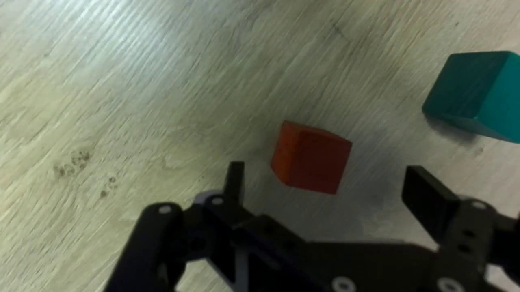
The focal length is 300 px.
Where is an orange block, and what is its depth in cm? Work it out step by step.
Location: (313, 150)
Opposite edges: (275, 148), (344, 169)
Span in pixels = sqrt((344 - 275)^2 + (169 - 148)^2) = 72 px
True span ≈ 4.9 cm
Distance from the camera = focal length * true span / span in pixels = 300 * 4.9 / 72 = 20.4 cm
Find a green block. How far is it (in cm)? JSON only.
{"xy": [473, 96], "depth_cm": 20.3}
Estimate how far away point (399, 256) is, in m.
0.09
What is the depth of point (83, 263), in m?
0.21
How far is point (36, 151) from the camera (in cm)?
18.7
